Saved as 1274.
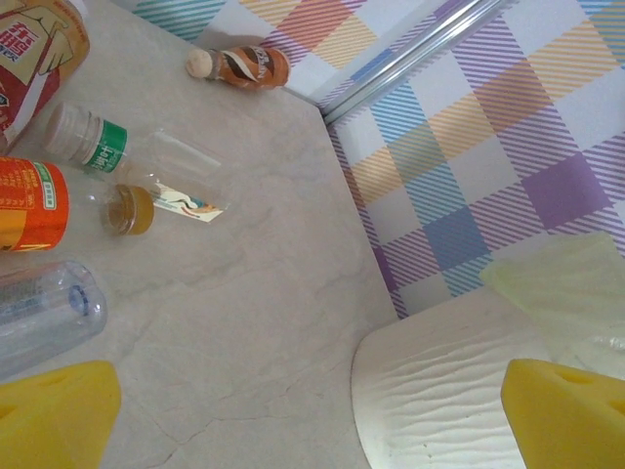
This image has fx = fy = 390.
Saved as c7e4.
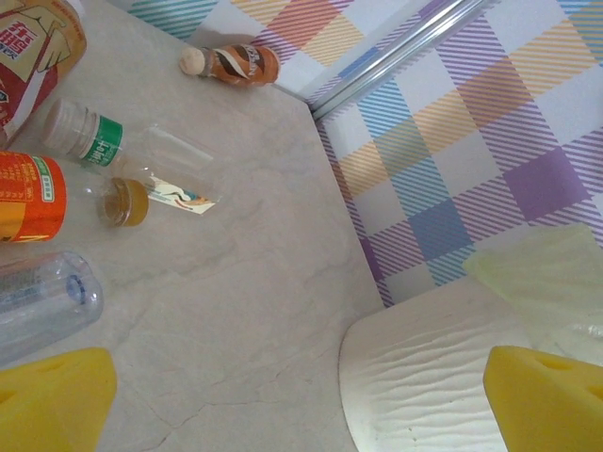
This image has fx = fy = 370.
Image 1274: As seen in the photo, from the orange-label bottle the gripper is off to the right.
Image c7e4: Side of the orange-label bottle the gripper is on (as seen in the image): right
